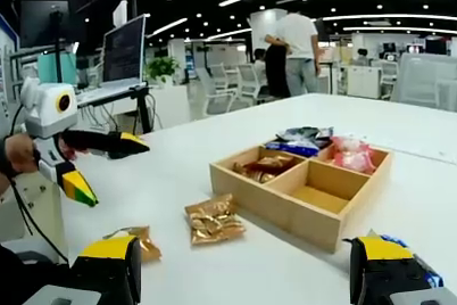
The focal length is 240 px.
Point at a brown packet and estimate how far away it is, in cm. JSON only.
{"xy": [214, 221], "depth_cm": 26.7}
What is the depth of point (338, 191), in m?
0.305
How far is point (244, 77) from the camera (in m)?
3.979
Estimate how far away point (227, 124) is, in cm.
73.9
